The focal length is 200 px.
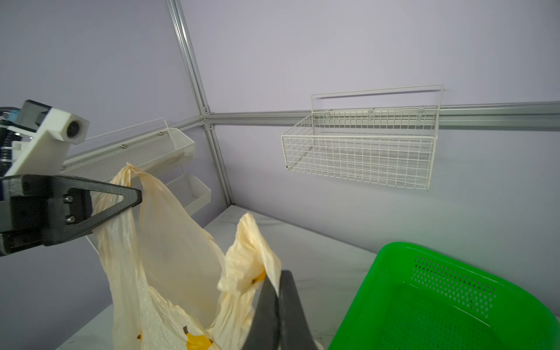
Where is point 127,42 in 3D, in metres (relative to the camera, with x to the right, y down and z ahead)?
(-0.435, -0.348, 0.574)

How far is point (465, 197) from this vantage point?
42.1cm

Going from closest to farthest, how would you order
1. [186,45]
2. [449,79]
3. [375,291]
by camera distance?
[449,79]
[375,291]
[186,45]

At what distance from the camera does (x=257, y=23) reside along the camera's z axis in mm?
520

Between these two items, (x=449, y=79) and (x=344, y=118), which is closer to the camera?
(x=449, y=79)

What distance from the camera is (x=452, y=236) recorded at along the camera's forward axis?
1.533ft

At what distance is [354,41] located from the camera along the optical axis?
1.357 ft

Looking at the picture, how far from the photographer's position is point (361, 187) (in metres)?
0.551

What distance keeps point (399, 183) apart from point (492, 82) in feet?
0.770

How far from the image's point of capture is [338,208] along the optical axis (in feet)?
2.044

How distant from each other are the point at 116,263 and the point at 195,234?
92mm

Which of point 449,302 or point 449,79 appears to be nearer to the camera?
point 449,79

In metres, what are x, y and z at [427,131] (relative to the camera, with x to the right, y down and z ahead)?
(0.307, -0.073, 0.399)

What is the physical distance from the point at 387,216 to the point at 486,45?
381 millimetres

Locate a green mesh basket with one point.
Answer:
[439, 302]

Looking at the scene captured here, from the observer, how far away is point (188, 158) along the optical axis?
644 mm

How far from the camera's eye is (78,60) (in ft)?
1.633

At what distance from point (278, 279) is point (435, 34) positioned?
462mm
